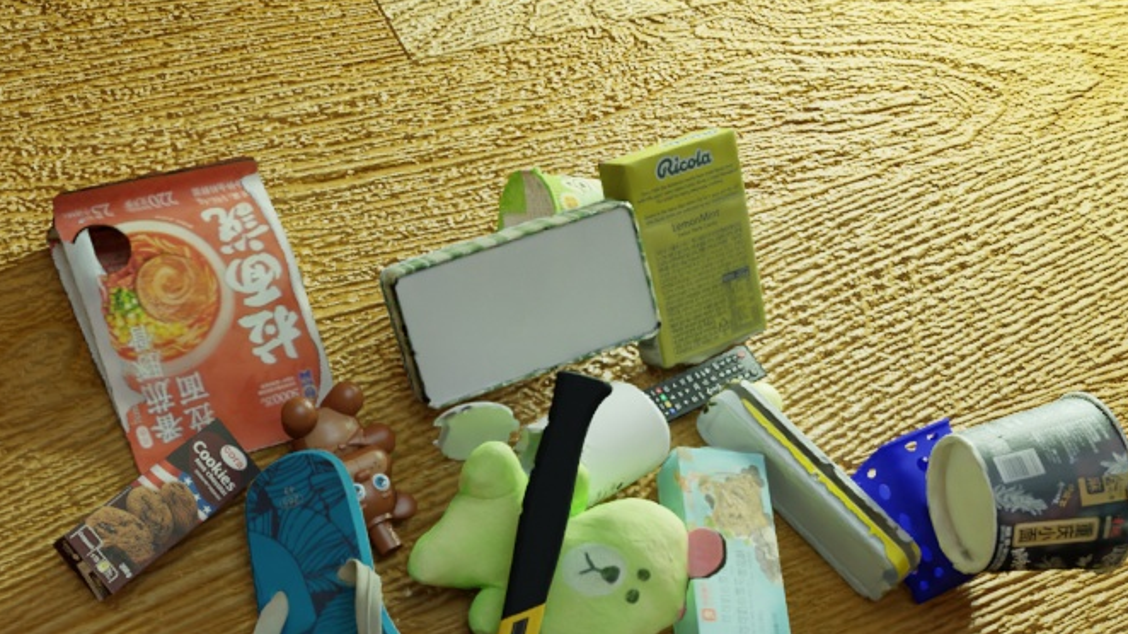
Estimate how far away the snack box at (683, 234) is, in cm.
129.8
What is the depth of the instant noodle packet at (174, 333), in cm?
118.5
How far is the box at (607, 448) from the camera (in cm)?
119.7
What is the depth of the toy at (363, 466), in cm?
114.2
